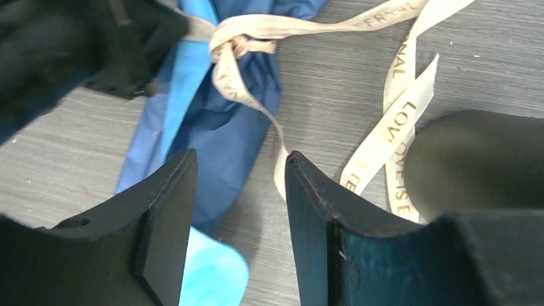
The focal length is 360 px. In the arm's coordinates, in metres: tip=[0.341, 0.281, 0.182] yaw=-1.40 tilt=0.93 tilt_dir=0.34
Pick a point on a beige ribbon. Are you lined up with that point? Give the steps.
Beige ribbon: pixel (248, 32)
Where the gripper would land if lowered vertically: (283, 143)
Error right in the picture ≈ -0.019 m
Error up in the picture ≈ 0.083 m
Picture right, in the arm's axes = (cos(yaw), sin(yaw)) = (cos(-1.40), sin(-1.40)) = (0.170, -0.985)
Picture up, in the arm's axes = (-sin(yaw), cos(yaw)) = (0.985, 0.170)
Move = error right × picture right + error up × picture up = -0.019 × (0.170, -0.985) + 0.083 × (0.985, 0.170) = (0.079, 0.033) m
Goal = tip + move = (0.341, 0.281) + (0.079, 0.033) = (0.420, 0.314) m
Distance to move = √(0.079² + 0.033²) = 0.086 m
Lined up (within 0.02 m)? 0.086 ≥ 0.02, so no
